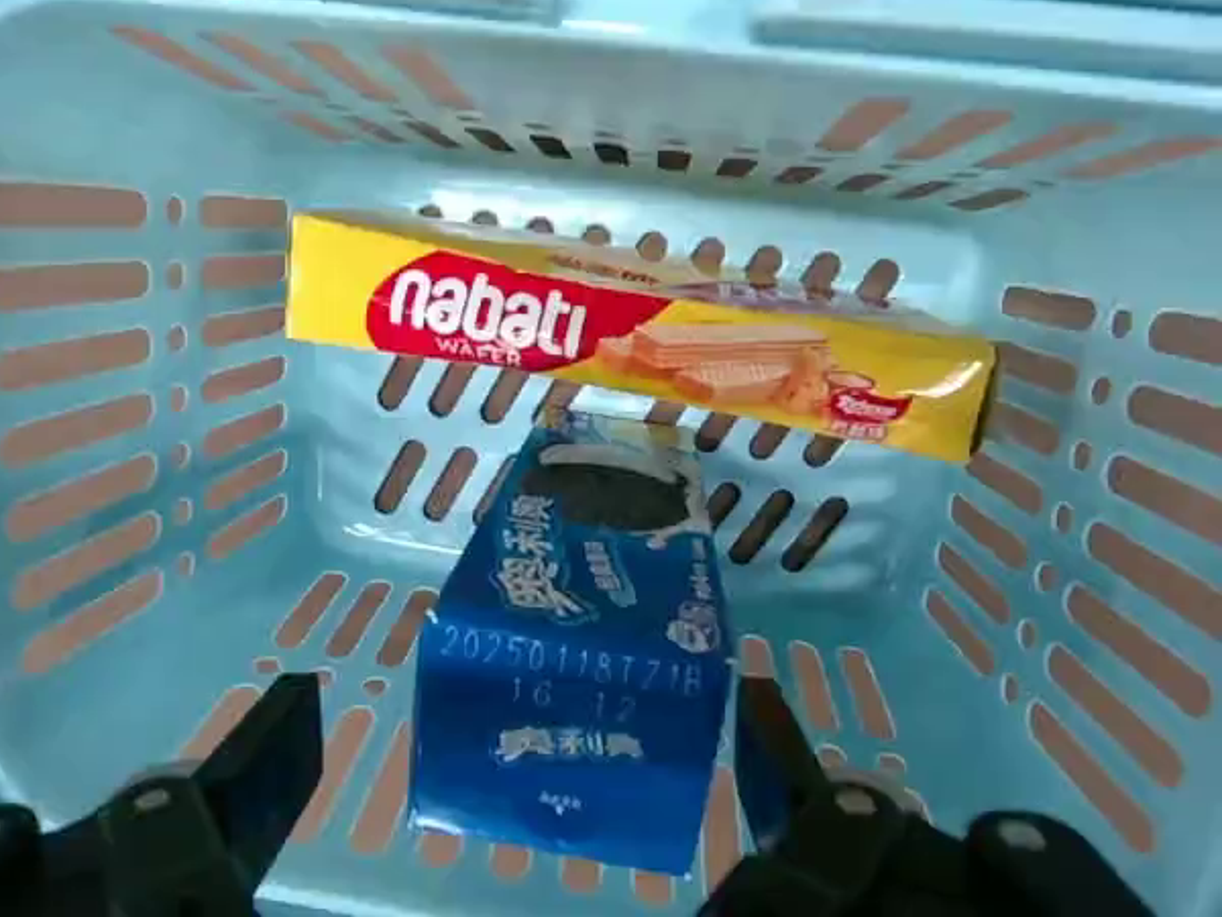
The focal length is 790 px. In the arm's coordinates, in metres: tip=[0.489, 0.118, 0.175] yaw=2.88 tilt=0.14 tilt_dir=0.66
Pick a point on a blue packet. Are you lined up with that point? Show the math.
Blue packet: pixel (579, 655)
Where the gripper would land: (532, 695)
Error right in the picture ≈ 0.010 m
Error up in the picture ≈ 0.009 m
Picture right, in the arm's axes = (cos(yaw), sin(yaw)) = (cos(2.88), sin(2.88)) = (-0.966, 0.259)
Picture up, in the arm's axes = (-sin(yaw), cos(yaw)) = (-0.259, -0.966)
Move = error right × picture right + error up × picture up = 0.010 × (-0.966, 0.259) + 0.009 × (-0.259, -0.966) = (-0.012, -0.006) m
New position = tip + move = (0.489, 0.118) + (-0.012, -0.006) = (0.477, 0.112) m
Length of the move = √((-0.012)² + (-0.006)²) = 0.013 m
Lined up (within 0.02 m)? 0.013 < 0.02, so yes
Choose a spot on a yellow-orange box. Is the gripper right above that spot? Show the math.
Yellow-orange box: pixel (634, 335)
Where the gripper would land: (532, 695)
Error right in the picture ≈ 0.017 m
Error up in the picture ≈ 0.063 m
Picture right, in the arm's axes = (cos(yaw), sin(yaw)) = (cos(2.88), sin(2.88)) = (-0.966, 0.259)
Picture up, in the arm's axes = (-sin(yaw), cos(yaw)) = (-0.259, -0.966)
Move = error right × picture right + error up × picture up = 0.017 × (-0.966, 0.259) + 0.063 × (-0.259, -0.966) = (-0.033, -0.056) m
New position = tip + move = (0.489, 0.118) + (-0.033, -0.056) = (0.456, 0.062) m
Length of the move = √((-0.033)² + (-0.056)²) = 0.065 m
Lined up (within 0.02 m)? 0.065 ≥ 0.02, so no
